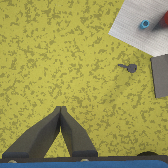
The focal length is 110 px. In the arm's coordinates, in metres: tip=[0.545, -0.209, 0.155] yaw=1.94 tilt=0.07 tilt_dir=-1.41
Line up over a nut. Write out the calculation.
Nut: pixel (146, 22)
Going straight down, the gripper lands at: (70, 90)
Gap right in the picture ≈ 0.182 m
Gap up in the picture ≈ 0.165 m
Picture right, in the arm's axes = (cos(yaw), sin(yaw)) = (cos(1.94), sin(1.94)) = (-0.361, 0.933)
Picture up, in the arm's axes = (-sin(yaw), cos(yaw)) = (-0.933, -0.361)
Move = gap right × picture right + gap up × picture up = 0.182 × (-0.361, 0.933) + 0.165 × (-0.933, -0.361) = (-0.220, 0.110) m
Goal = tip + move = (0.545, -0.209) + (-0.220, 0.110) = (0.325, -0.099) m
Distance to move = √((-0.220)² + 0.110²) = 0.246 m
Lined up to begin with (within 0.02 m)? 0.246 ≥ 0.02, so no
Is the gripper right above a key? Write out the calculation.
Key: pixel (129, 67)
Going straight down, the gripper lands at: (70, 90)
Gap right in the picture ≈ 0.152 m
Gap up in the picture ≈ 0.060 m
Picture right, in the arm's axes = (cos(yaw), sin(yaw)) = (cos(1.94), sin(1.94)) = (-0.361, 0.933)
Picture up, in the arm's axes = (-sin(yaw), cos(yaw)) = (-0.933, -0.361)
Move = gap right × picture right + gap up × picture up = 0.152 × (-0.361, 0.933) + 0.060 × (-0.933, -0.361) = (-0.111, 0.120) m
Goal = tip + move = (0.545, -0.209) + (-0.111, 0.120) = (0.434, -0.089) m
Distance to move = √((-0.111)² + 0.120²) = 0.163 m
Lined up (within 0.02 m)? 0.163 ≥ 0.02, so no
